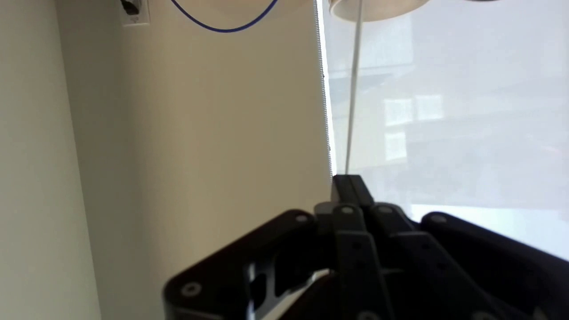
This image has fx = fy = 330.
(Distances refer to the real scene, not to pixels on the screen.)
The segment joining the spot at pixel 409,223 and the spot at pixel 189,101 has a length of 79.8 cm.
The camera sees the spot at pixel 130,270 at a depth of 86.2 cm.
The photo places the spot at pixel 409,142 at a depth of 90.5 cm.
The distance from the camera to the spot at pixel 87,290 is 82.4 cm.
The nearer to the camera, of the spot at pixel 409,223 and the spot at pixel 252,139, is the spot at pixel 409,223.
